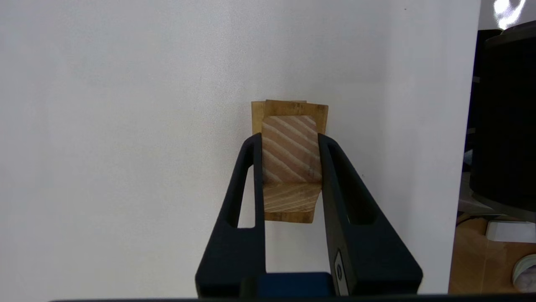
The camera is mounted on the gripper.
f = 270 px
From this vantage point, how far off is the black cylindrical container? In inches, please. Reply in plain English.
The camera is 9.9 inches from the black cylindrical container.

